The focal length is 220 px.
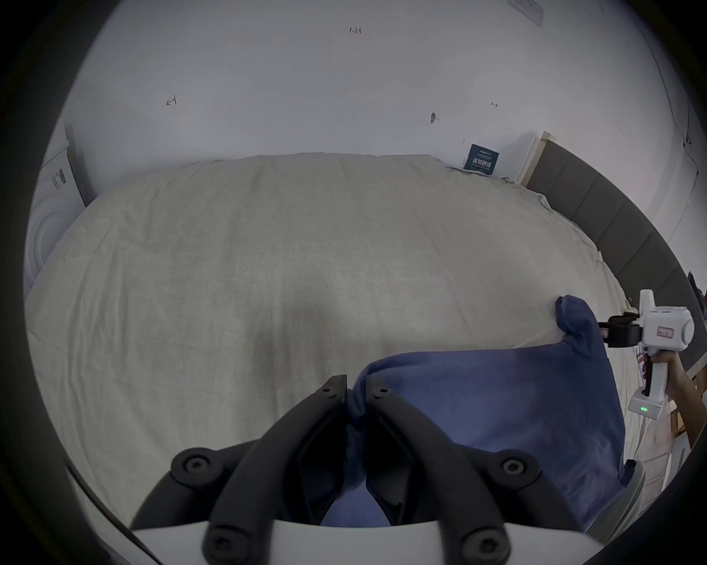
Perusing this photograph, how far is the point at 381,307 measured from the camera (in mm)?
262

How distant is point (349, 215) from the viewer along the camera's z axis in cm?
38.2

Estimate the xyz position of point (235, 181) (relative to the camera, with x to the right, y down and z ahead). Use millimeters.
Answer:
(-295, -253, 455)

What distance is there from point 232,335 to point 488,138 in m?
1.125

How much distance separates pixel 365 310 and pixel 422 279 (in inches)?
3.98

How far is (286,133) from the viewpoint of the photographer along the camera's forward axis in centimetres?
63.1

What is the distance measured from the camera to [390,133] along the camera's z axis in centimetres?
68.7

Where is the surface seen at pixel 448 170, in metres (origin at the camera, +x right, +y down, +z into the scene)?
(0.342, -0.408, 0.677)

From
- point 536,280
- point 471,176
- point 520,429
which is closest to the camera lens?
point 520,429

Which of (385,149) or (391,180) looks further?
(385,149)

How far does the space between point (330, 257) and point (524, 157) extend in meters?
1.183

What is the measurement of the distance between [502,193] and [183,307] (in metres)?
0.934

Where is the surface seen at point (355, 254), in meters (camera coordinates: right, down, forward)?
(0.003, -0.040, 0.314)

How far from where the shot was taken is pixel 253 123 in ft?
1.882

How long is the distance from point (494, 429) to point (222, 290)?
1.131ft

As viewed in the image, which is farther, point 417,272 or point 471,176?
point 471,176

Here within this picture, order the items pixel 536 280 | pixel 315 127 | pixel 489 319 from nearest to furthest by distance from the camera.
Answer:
pixel 489 319 < pixel 536 280 < pixel 315 127

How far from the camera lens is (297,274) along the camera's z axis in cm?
27.7

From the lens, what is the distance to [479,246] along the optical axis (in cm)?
37.4

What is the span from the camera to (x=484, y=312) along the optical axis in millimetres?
275

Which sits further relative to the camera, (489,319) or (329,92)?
(329,92)

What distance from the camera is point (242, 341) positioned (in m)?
0.210

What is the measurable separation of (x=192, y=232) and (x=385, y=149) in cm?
72.1
